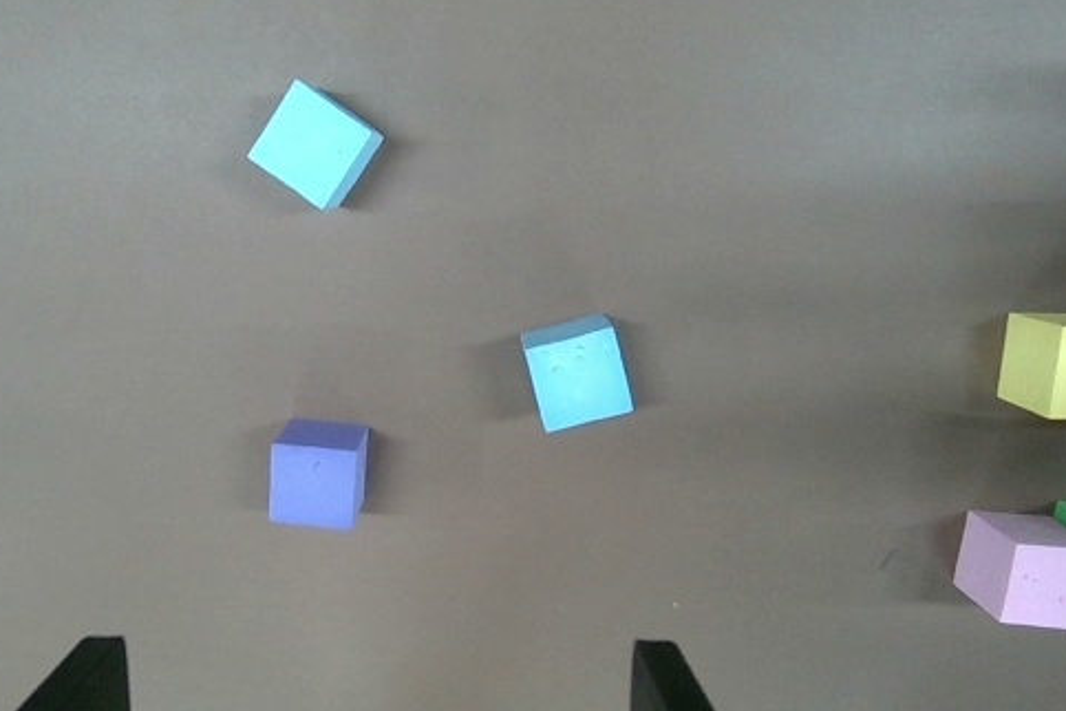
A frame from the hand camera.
To move the light blue block at (316, 146) farther from the middle of the picture, which way would it have to go, left or right?
Left.

If a hand at the photo's centre reaches for the purple cube at (316, 455), does it go right or left?
Left.

Which way should the purple cube at (316, 455) slide to get farther from the centre of the photo, left or right?
Left.

